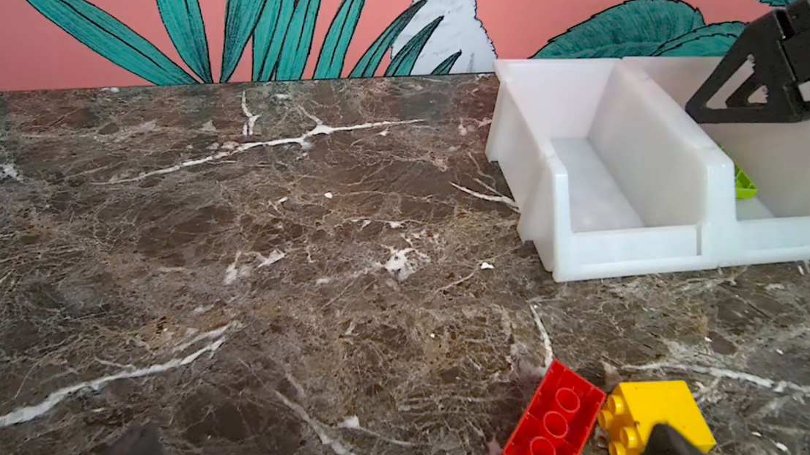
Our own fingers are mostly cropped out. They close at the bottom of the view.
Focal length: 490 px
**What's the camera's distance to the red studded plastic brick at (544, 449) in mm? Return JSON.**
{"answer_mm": 247}

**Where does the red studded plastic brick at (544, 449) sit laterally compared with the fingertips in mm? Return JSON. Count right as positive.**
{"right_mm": 74}

